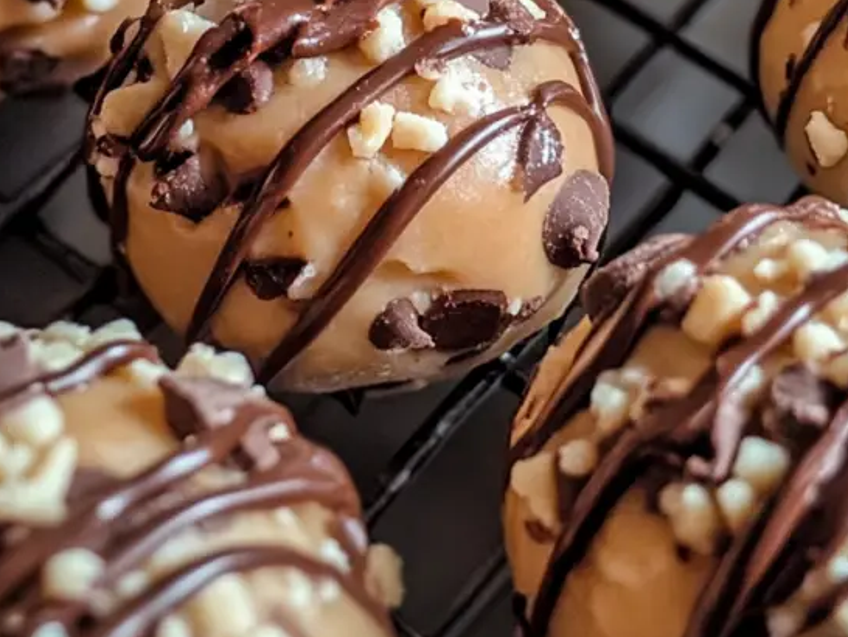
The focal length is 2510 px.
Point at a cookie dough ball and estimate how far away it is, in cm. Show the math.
Pixel: (351, 146)
Opposite edges: (100, 103), (604, 194)
Apparent size = sqrt((604 - 100)^2 + (194 - 103)^2) = 512 px
Actual size: about 3.5 cm
Distance from the camera = focal length * actual size / apparent size = 2510 * 3.5 / 512 = 17.2 cm
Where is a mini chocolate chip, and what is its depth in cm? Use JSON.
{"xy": [576, 221], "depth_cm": 17.5}
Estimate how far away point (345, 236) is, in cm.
17.0
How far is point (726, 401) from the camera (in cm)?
15.4
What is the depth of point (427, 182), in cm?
16.8
